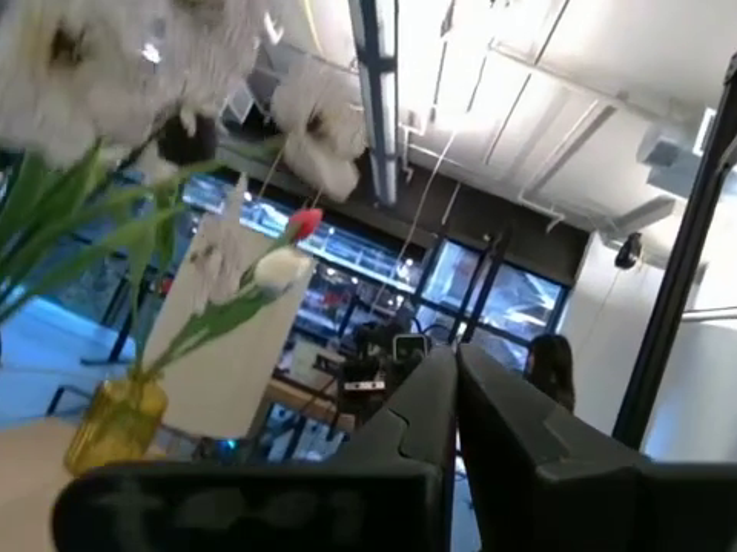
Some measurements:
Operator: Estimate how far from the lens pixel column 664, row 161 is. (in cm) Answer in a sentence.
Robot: Along the camera's viewing axis, pixel column 664, row 161 is 305.1 centimeters out.
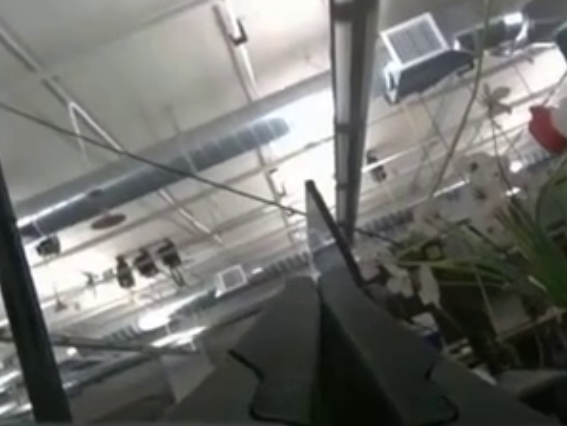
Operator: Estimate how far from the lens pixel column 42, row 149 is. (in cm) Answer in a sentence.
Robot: Along the camera's viewing axis, pixel column 42, row 149 is 378.8 centimeters out.
